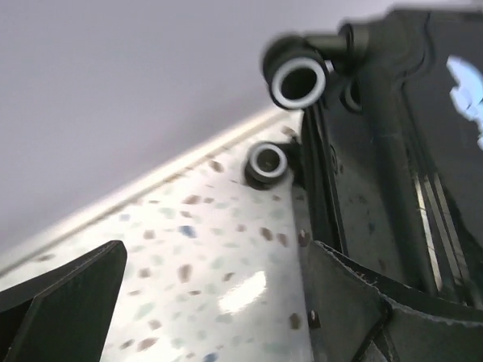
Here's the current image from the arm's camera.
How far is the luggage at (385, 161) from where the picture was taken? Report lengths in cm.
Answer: about 20.3 centimeters
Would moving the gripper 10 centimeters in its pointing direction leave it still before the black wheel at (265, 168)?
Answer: yep
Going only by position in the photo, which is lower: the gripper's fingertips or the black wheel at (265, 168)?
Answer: the gripper's fingertips
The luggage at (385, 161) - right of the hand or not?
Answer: yep
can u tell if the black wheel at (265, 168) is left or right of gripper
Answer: right
